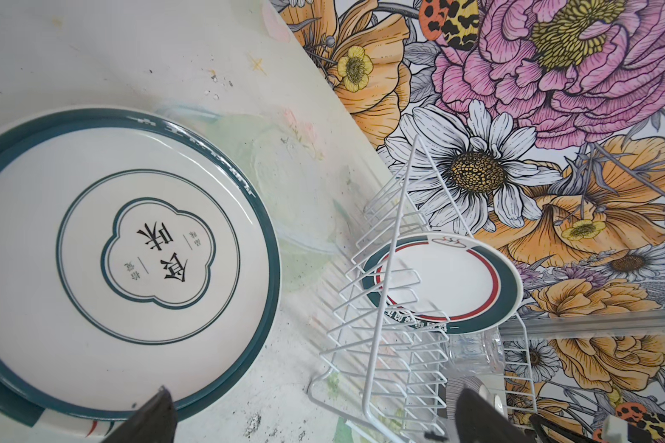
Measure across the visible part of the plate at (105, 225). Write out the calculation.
Physical size ≈ 17.5 cm
Edge pixels: (91, 108), (106, 420)
Size in pixels = √((106 − 91)² + (420 − 108)²) = 312 px
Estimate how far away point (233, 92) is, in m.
0.32
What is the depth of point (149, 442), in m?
0.08
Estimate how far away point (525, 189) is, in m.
0.55
